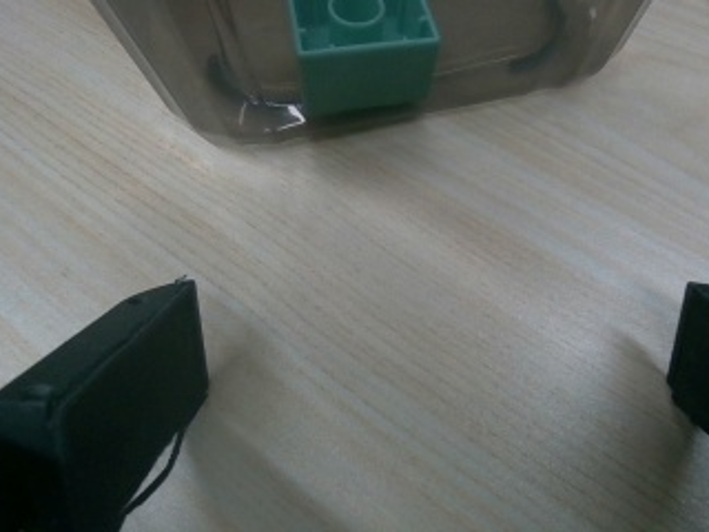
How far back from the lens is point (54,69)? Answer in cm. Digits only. 14.6
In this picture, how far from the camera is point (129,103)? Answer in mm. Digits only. 138
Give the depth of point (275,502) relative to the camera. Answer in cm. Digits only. 8.9
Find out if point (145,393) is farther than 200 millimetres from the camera No
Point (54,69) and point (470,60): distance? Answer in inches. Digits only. 4.7
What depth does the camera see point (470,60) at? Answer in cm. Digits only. 13.5
